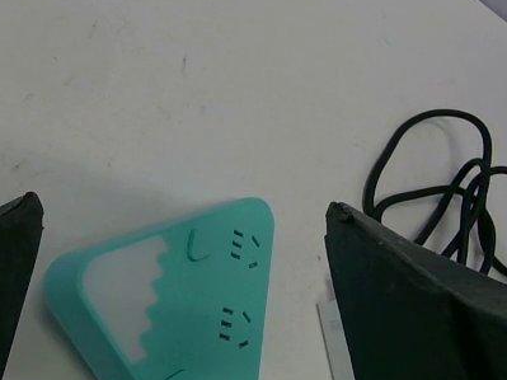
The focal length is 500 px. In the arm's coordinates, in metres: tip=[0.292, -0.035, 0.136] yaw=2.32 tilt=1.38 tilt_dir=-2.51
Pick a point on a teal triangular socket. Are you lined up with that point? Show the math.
Teal triangular socket: pixel (159, 306)
Spot straight below the gripper: (91, 261)
Gap right in the image ≈ 0.037 m
Gap up in the image ≈ -0.014 m
Image right, in the arm's axes = (cos(yaw), sin(yaw)) = (cos(2.32), sin(2.32)) = (-0.681, 0.732)
Image up, in the arm's axes = (-sin(yaw), cos(yaw)) = (-0.732, -0.681)
Move = gap right · image right + gap up · image up = 0.037 · (-0.681, 0.732) + (-0.014) · (-0.732, -0.681) = (-0.015, 0.037) m
Target = tip + move = (0.292, -0.035) + (-0.015, 0.037) = (0.277, 0.002) m
Distance to move = √((-0.015)² + 0.037²) = 0.040 m
Lined up (within 0.02 m)? 0.040 ≥ 0.02, so no
